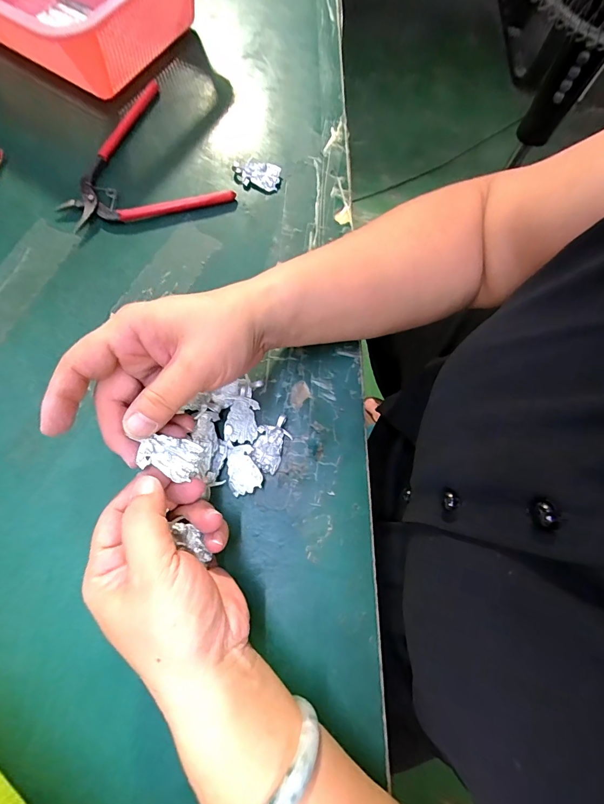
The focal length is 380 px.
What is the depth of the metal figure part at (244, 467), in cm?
26.6
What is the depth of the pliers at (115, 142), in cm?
34.4
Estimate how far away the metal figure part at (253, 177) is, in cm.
33.9
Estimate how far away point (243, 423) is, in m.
0.273
